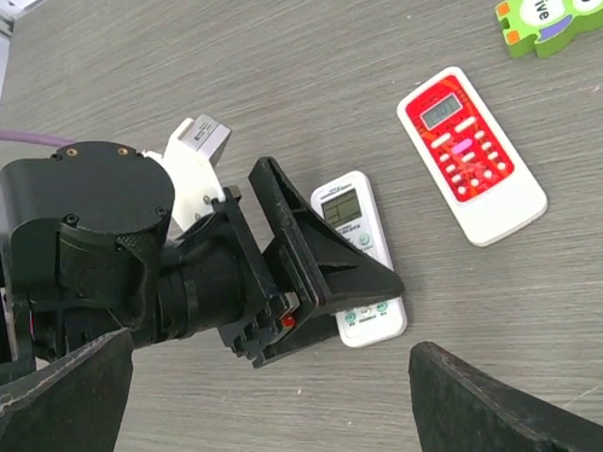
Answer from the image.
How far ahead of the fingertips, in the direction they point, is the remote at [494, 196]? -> Something like 18.6 cm.
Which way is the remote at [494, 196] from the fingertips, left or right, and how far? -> 14.5 cm to the right, approximately.
